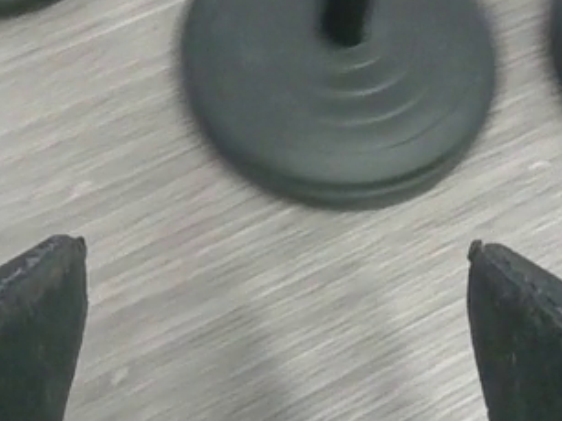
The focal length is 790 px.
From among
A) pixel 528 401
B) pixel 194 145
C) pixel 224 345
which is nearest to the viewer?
pixel 528 401

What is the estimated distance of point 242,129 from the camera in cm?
25.2

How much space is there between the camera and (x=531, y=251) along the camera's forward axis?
0.254 meters

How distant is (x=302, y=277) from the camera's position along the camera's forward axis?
0.250 meters

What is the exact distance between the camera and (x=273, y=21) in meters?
0.261

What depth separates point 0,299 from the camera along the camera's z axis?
4.37 inches

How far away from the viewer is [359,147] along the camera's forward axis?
250 millimetres

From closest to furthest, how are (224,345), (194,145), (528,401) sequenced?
(528,401), (224,345), (194,145)

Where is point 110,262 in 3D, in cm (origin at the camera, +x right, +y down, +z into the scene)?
(-5.3, 1.6, 25.0)

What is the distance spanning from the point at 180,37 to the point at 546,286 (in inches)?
7.12

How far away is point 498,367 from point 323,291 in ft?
0.399

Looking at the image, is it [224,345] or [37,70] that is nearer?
[224,345]

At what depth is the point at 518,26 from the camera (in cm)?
28.5

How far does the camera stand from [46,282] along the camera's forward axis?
0.415 ft

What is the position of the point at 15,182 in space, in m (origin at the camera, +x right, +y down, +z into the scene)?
(-0.087, -0.010, 0.260)

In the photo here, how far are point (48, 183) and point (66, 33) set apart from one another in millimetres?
58

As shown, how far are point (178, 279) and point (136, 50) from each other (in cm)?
8.6

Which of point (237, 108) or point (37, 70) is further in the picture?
point (37, 70)

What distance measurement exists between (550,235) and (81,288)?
0.162 metres

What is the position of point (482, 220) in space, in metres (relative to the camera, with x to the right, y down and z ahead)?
(0.066, 0.003, 0.257)

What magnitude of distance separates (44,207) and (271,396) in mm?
94

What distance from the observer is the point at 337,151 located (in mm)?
249

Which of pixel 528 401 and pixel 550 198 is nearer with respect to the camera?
pixel 528 401
